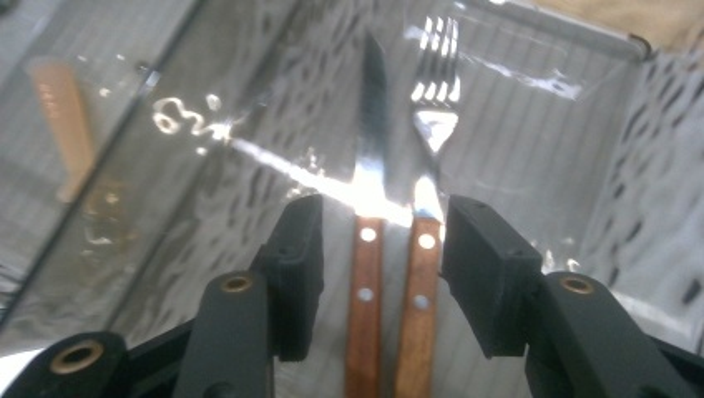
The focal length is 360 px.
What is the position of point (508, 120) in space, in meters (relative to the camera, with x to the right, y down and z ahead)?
(0.083, -0.042, 0.190)

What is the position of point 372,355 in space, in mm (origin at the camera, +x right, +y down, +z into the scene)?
(9, 69, 158)

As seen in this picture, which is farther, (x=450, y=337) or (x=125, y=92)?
(x=125, y=92)

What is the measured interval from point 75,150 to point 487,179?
21.5cm

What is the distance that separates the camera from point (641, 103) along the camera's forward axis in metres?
0.180

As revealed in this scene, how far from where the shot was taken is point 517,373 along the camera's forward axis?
0.535 ft

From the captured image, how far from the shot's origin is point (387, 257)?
0.177 metres

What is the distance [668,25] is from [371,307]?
0.675 feet

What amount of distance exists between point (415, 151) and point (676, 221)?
4.20 inches

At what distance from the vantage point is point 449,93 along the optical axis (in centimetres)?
19.5

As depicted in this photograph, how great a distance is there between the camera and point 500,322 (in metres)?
0.074

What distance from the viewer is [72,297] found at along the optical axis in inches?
4.99

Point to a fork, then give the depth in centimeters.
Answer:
(432, 106), 19.3 centimeters

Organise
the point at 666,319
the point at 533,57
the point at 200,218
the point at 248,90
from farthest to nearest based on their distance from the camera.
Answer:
1. the point at 533,57
2. the point at 248,90
3. the point at 200,218
4. the point at 666,319

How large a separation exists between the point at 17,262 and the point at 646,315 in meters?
0.280

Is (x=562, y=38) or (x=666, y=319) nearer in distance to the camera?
(x=666, y=319)

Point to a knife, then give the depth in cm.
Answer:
[371,166], 18.5 cm

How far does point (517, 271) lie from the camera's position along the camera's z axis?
0.232 ft

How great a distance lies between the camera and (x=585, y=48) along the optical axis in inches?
7.77
